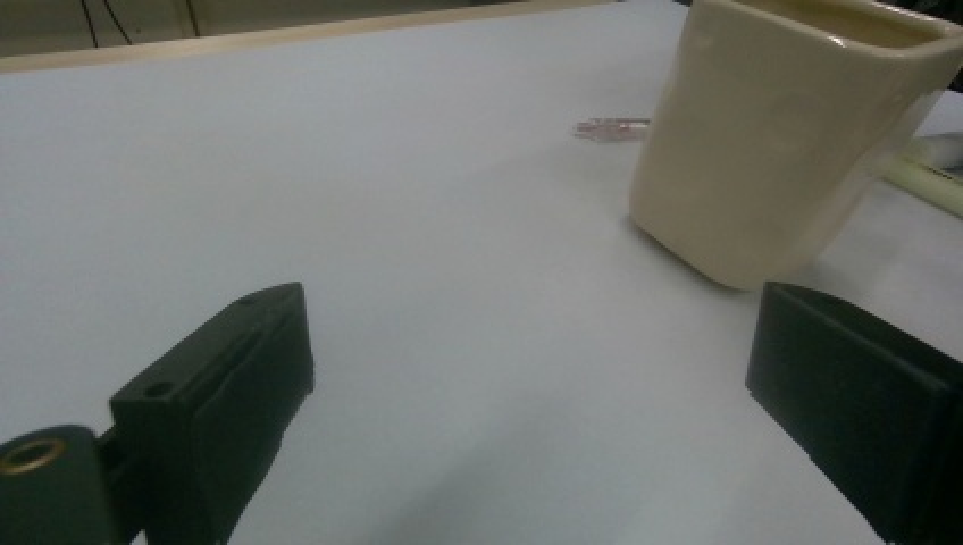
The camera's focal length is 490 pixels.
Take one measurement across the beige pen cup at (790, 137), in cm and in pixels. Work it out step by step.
Physical span: about 8.5 cm
Opposite edges: (664, 94), (877, 167)
Span in the image = sqrt((877 - 664)^2 + (167 - 94)^2) = 225 px
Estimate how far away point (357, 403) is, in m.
0.17
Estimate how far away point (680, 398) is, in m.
0.18
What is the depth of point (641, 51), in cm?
47.9
